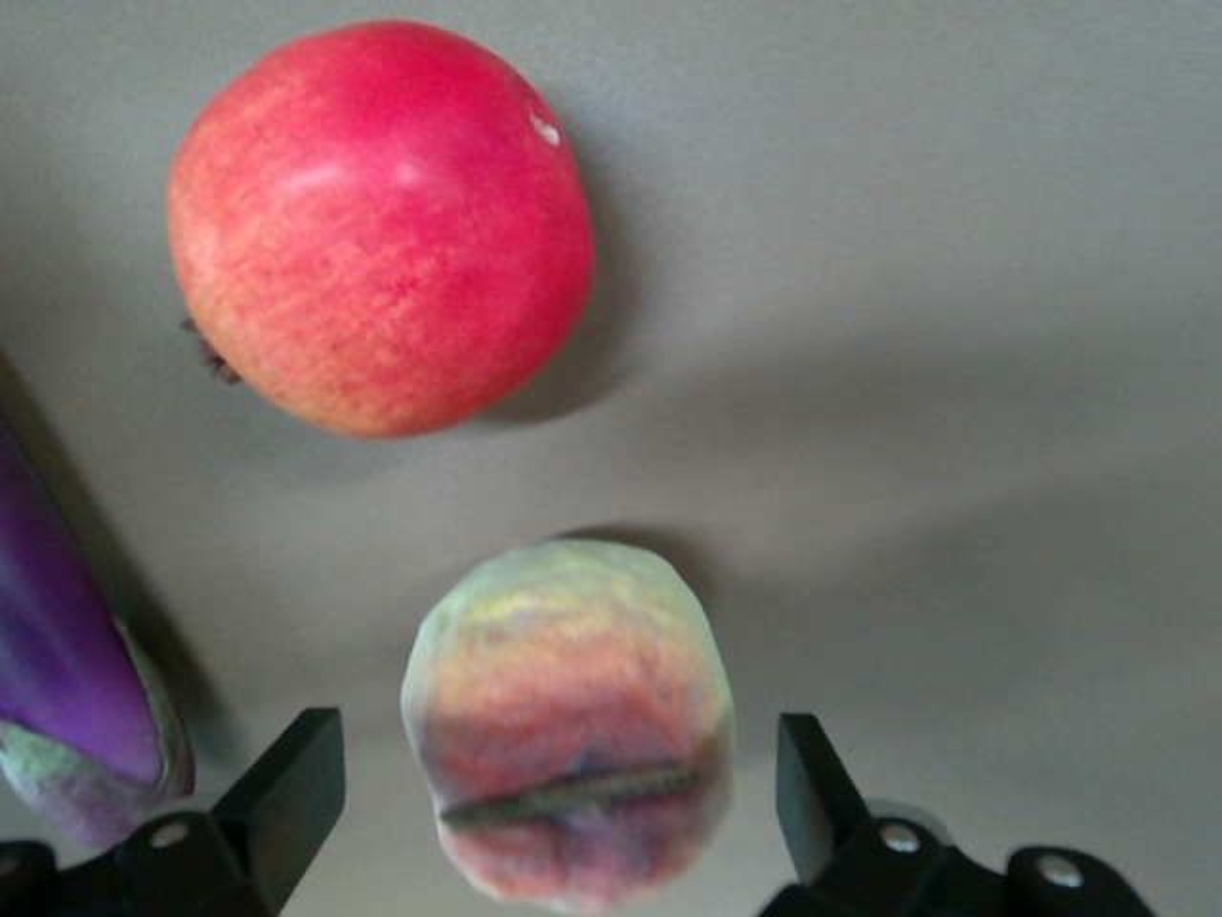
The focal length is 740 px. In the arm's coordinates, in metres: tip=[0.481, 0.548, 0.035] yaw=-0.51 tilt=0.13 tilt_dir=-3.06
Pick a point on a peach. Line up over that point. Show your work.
Peach: at (569, 736)
Spot straight below the gripper: (567, 730)
Error right in the picture ≈ 0.005 m
Error up in the picture ≈ 0.013 m
Picture right, in the arm's axes = (cos(yaw), sin(yaw)) = (cos(-0.51), sin(-0.51)) = (0.873, -0.488)
Picture up, in the arm's axes = (-sin(yaw), cos(yaw)) = (0.488, 0.873)
Move = error right × picture right + error up × picture up = 0.005 × (0.873, -0.488) + 0.013 × (0.488, 0.873) = (0.011, 0.009) m
New position = tip + move = (0.481, 0.548) + (0.011, 0.009) = (0.492, 0.557) m
Length of the move = √(0.011² + 0.009²) = 0.014 m
Lined up before the move (within 0.02 m)? 0.014 < 0.02, so yes
